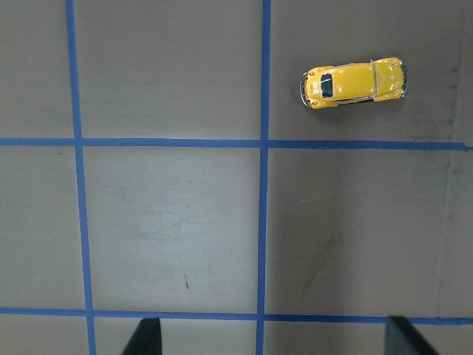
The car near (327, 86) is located 324 millimeters from the end effector's fingertips.
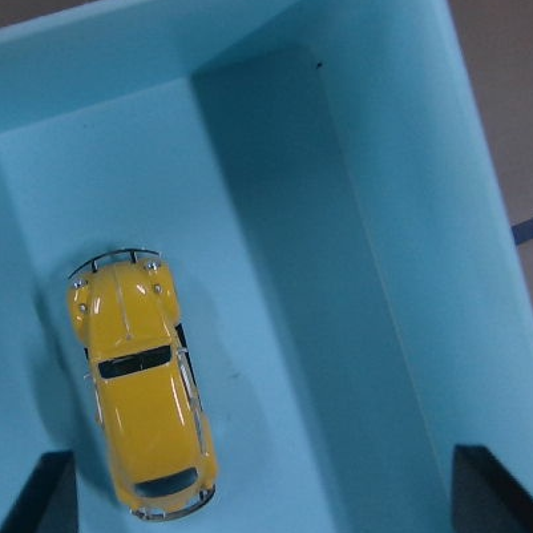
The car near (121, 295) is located 113 millimeters from the end effector's fingertips.
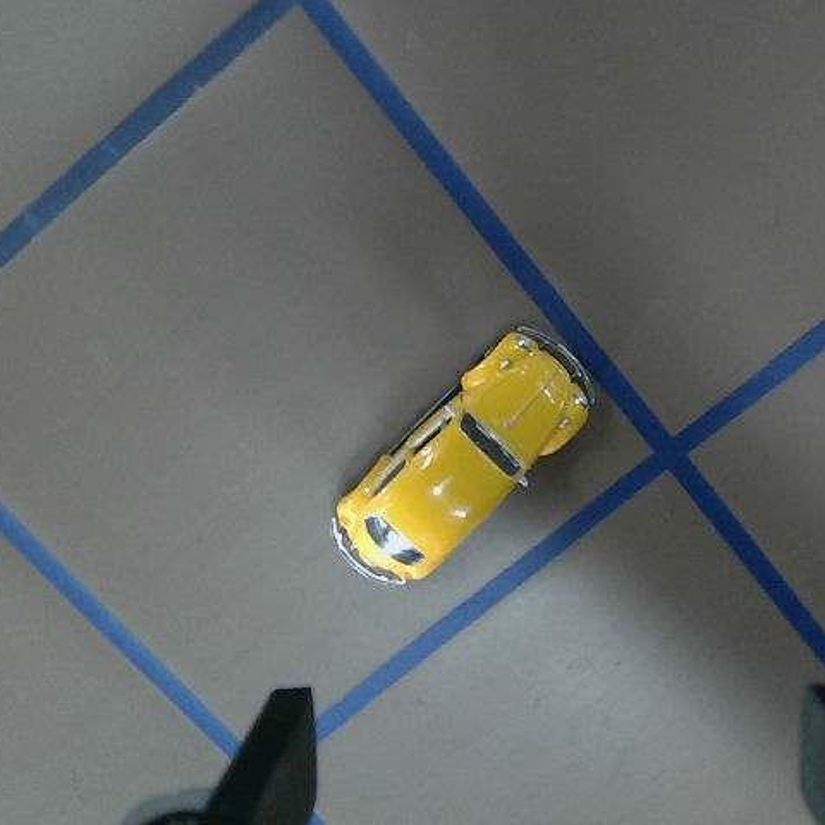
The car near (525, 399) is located 164 millimeters from the end effector's fingertips.
